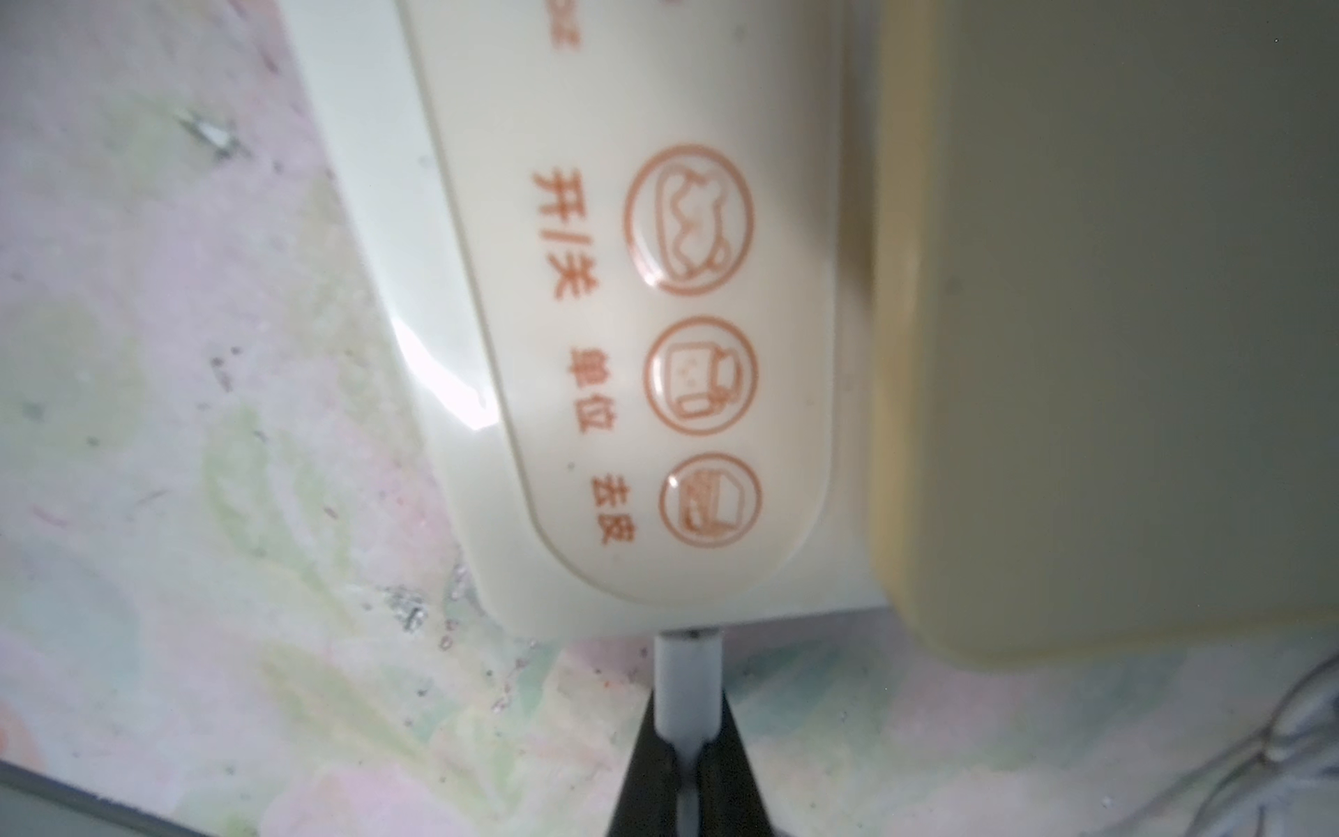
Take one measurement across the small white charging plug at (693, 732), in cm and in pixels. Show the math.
Real size ≈ 1.0 cm
Opposite edges: (657, 732), (719, 732)
Size in pixels = 719 - 657 = 62 px
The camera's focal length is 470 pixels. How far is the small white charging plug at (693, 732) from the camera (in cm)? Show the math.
Distance = focal length * real size / size in pixels = 470 * 1.0 / 62 = 7.6 cm
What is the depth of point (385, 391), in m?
0.07
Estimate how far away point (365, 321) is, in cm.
6.7
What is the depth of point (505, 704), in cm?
9.9
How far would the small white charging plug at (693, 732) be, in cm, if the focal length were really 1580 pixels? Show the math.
Distance = focal length * real size / size in pixels = 1580 * 1.0 / 62 = 25.5 cm
